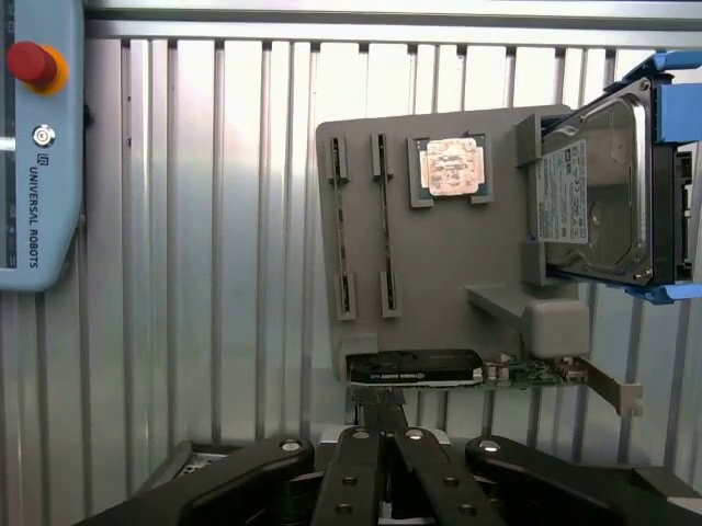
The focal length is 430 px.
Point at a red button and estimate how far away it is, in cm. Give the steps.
Location: (33, 66)
Endpoints: (23, 82), (40, 47)
Apparent size = sqrt((40 - 23)^2 + (82 - 47)^2) = 39 px
Real size: about 2.8 cm
Depth = focal length * real size / apparent size = 430 * 2.8 / 39 = 30.9 cm
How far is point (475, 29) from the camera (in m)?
0.35
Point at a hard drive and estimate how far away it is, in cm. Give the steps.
Location: (608, 189)
Endpoints: (603, 98), (610, 282)
Apparent size = sqrt((610 - 603)^2 + (282 - 98)^2) = 184 px
Real size: about 10.1 cm
Depth = focal length * real size / apparent size = 430 * 10.1 / 184 = 23.6 cm
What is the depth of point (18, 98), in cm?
33.2
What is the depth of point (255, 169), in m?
0.36
